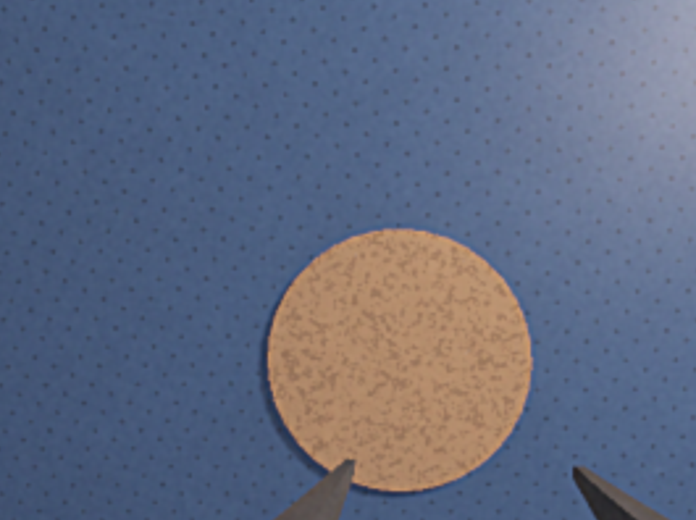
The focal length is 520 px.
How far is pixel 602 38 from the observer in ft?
0.63

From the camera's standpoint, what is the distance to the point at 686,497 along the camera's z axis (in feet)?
0.57

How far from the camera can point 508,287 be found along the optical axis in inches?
7.37

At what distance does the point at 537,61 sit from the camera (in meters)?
0.20

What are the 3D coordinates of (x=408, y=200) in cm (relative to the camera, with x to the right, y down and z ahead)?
(2.5, -2.1, 20.0)

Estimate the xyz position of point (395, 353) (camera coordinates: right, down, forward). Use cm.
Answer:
(1.9, 3.6, 19.3)

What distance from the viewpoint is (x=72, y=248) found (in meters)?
0.22

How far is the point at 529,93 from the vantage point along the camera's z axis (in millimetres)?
195

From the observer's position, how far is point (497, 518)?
0.19 metres

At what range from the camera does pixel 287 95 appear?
21.0cm
